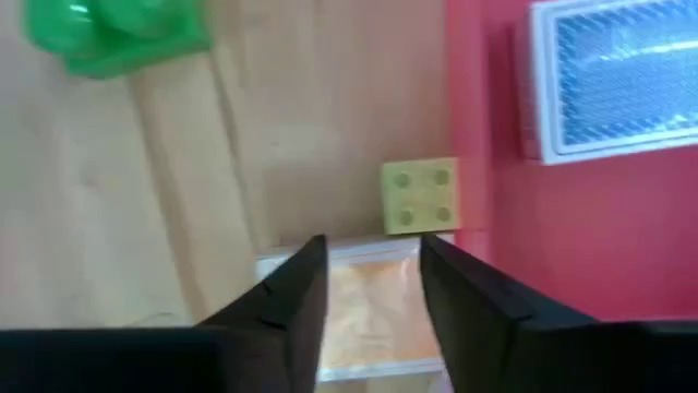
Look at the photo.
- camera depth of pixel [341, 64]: 0.17 m.
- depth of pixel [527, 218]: 0.17 m.
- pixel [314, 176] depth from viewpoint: 0.17 m.
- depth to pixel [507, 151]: 0.17 m.
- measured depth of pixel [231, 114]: 0.17 m.
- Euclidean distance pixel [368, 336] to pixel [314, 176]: 0.08 m.
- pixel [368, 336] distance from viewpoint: 0.16 m.
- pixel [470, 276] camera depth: 0.08 m.
